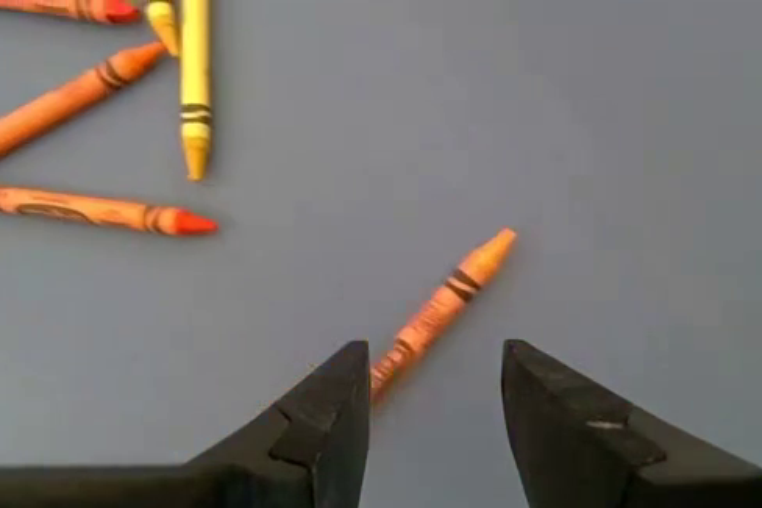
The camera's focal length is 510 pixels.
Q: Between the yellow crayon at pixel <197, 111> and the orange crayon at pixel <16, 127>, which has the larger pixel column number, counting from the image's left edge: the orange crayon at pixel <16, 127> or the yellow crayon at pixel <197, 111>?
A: The yellow crayon.
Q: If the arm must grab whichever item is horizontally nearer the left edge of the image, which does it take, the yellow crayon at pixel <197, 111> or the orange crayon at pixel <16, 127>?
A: The orange crayon.
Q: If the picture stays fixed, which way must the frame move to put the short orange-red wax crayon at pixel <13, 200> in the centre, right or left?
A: Left.
